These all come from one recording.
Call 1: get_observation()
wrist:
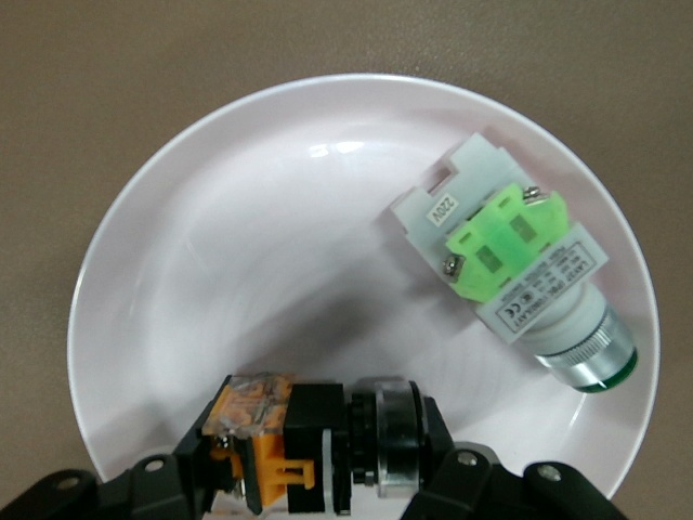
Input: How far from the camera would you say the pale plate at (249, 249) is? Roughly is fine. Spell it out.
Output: One hundred thirty-nine millimetres.
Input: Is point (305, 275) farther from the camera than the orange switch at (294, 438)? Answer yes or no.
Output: Yes.
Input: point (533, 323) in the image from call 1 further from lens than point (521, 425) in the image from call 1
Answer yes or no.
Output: No.
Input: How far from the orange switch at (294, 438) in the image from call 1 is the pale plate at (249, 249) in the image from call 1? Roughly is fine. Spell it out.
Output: Sixty-one millimetres.
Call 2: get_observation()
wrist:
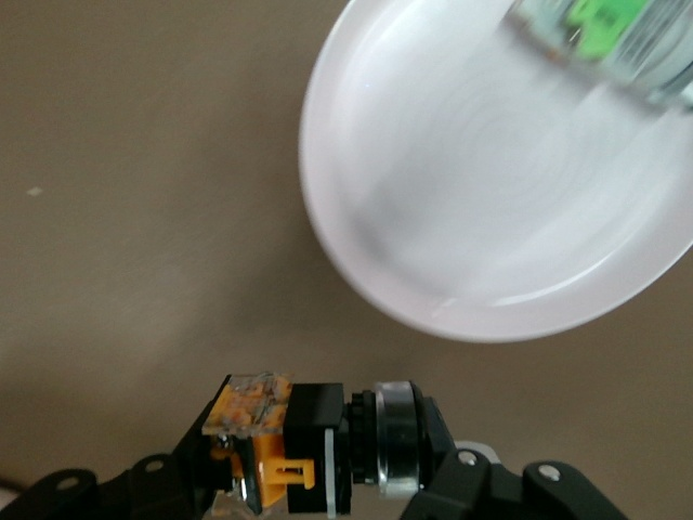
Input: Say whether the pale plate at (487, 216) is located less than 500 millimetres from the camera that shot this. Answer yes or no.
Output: Yes.
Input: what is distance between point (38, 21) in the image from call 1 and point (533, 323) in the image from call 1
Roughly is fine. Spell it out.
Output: One hundred seventy-four millimetres.
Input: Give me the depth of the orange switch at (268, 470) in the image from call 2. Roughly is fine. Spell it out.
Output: One hundred fifteen millimetres.
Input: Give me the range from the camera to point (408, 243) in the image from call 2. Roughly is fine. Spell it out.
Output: Two hundred eleven millimetres.
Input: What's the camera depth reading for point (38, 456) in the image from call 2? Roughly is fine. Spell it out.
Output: Two hundred ninety-seven millimetres.
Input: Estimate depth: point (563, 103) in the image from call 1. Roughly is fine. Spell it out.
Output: One hundred thirty-three millimetres.
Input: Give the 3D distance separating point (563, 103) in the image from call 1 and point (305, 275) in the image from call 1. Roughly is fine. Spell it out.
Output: One hundred millimetres.
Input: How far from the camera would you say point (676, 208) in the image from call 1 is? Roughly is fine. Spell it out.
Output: One hundred forty millimetres.
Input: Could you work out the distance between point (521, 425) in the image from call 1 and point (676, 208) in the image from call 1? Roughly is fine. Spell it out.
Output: Ninety-two millimetres.
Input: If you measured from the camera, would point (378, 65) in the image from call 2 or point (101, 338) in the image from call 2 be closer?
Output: Point (378, 65) in the image from call 2.
